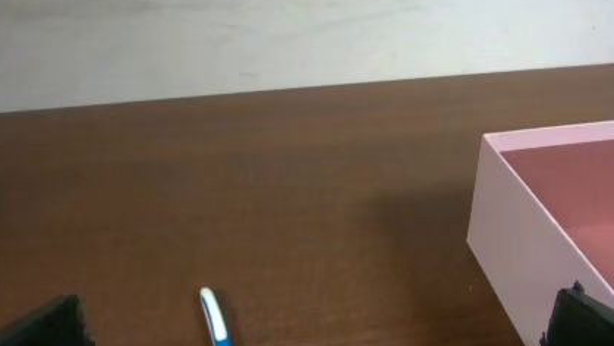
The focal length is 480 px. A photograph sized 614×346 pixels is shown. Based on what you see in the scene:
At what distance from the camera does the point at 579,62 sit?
0.620 meters

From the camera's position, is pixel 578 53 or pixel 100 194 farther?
pixel 578 53

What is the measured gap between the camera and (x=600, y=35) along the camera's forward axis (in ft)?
1.971

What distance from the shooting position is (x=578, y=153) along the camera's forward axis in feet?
1.034

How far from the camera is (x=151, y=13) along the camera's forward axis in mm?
551

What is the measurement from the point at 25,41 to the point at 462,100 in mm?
520

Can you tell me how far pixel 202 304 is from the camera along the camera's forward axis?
1.025ft

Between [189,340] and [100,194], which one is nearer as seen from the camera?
[189,340]

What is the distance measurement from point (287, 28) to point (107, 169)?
26.2 cm

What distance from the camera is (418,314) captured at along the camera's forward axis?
1.001 ft

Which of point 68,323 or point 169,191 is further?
point 169,191

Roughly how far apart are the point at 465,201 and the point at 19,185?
0.414 metres

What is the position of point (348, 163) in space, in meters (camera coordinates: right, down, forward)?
(0.040, -0.010, 0.459)

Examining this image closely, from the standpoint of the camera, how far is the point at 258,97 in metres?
0.601

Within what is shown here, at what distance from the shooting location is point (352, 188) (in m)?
0.426

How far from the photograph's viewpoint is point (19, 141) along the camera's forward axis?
53.9 centimetres

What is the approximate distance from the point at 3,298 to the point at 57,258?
0.144ft

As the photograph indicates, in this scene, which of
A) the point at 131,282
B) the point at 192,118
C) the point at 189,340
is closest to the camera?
the point at 189,340

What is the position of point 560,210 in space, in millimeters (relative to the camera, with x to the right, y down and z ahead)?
(187, 27, 345)

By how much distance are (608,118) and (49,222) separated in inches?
22.08

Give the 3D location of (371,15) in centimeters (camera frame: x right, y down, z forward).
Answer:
(7.9, -19.2, 56.9)

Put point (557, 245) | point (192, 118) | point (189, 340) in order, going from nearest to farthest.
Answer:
point (557, 245) < point (189, 340) < point (192, 118)

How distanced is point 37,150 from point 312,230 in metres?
0.335
